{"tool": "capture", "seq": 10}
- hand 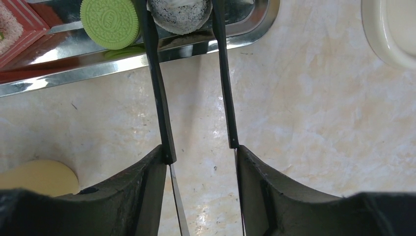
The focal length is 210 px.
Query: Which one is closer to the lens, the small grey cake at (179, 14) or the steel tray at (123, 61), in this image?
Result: The small grey cake.
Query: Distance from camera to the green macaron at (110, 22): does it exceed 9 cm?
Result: Yes.
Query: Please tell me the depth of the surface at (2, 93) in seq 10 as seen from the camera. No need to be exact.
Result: Roughly 17 cm.
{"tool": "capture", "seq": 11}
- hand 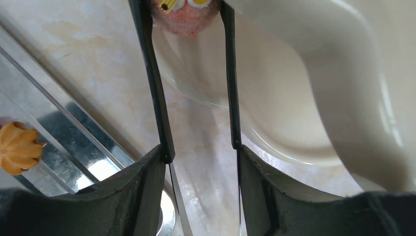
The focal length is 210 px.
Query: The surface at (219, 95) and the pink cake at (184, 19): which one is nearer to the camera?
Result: The pink cake at (184, 19).
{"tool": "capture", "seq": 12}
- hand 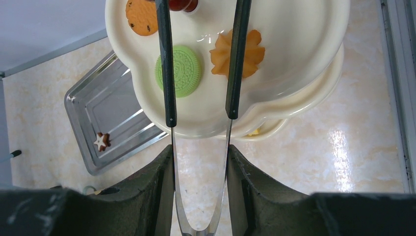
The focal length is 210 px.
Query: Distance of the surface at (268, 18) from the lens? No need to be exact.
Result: Roughly 15 cm.
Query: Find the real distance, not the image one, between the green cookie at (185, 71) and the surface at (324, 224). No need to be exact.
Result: Roughly 16 cm.
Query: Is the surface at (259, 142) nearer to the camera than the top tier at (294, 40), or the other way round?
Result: The top tier at (294, 40).
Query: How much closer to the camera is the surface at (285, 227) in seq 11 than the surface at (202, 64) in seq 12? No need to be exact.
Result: 12 cm.
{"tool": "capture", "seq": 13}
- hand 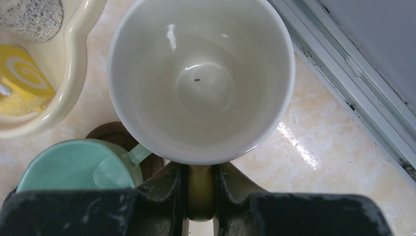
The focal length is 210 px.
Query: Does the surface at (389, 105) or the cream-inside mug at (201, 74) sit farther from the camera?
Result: The surface at (389, 105).
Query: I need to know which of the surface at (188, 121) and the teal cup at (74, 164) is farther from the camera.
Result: The teal cup at (74, 164).
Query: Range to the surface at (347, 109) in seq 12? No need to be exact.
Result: Roughly 34 cm.
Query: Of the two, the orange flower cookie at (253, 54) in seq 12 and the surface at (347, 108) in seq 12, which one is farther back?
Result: The surface at (347, 108) in seq 12.
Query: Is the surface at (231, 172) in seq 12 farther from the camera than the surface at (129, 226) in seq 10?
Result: Yes.
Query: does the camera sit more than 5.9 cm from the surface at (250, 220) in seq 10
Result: Yes.
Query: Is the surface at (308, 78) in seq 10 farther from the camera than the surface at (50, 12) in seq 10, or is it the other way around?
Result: The surface at (308, 78) in seq 10.
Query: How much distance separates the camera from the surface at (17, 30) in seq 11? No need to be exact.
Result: Roughly 17 cm.
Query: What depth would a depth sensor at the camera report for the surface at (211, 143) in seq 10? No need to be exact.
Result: Roughly 23 cm.
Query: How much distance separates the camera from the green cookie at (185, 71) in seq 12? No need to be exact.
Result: Roughly 18 cm.
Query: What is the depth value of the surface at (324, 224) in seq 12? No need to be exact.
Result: Roughly 4 cm.
